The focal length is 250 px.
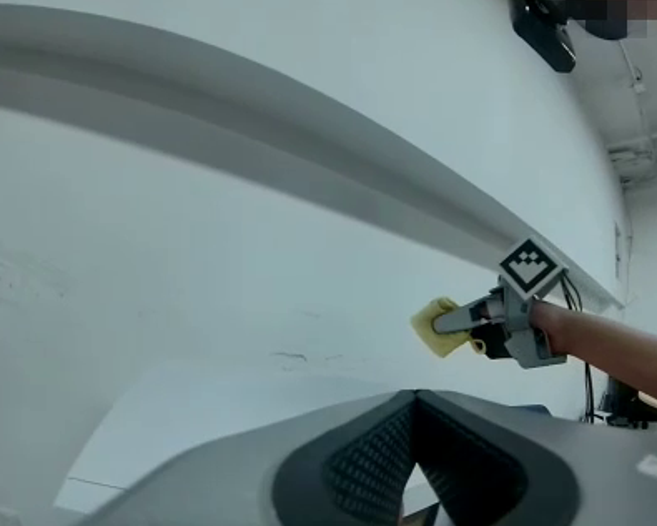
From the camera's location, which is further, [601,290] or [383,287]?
[601,290]

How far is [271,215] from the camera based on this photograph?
0.567 meters

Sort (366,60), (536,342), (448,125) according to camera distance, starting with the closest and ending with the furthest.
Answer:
(536,342) < (366,60) < (448,125)

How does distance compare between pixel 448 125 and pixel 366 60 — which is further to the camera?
pixel 448 125

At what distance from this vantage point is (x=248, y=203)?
1.808 ft

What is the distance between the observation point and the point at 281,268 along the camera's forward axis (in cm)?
56.9

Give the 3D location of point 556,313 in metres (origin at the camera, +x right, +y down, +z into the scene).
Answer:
(0.274, 0.063, 0.220)

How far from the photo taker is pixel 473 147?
1.928 ft

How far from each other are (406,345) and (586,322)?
50.8cm

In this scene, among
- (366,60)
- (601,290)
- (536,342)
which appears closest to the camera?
(536,342)

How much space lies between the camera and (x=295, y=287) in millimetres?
575

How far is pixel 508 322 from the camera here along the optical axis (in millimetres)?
246

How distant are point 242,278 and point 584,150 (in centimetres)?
209.5

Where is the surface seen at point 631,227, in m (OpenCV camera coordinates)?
(3.531, -0.508, 1.594)

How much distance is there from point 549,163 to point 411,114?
0.813 metres

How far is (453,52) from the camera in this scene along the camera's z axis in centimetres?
59.1

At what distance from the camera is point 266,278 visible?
55.7 centimetres

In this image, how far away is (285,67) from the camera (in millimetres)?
422

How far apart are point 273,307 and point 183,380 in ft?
0.795

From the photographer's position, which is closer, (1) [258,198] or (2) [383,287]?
(1) [258,198]

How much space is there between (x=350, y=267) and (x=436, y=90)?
0.523 meters

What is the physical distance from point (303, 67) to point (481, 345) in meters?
0.586

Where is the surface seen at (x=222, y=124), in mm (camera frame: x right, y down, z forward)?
(-248, -302, 533)
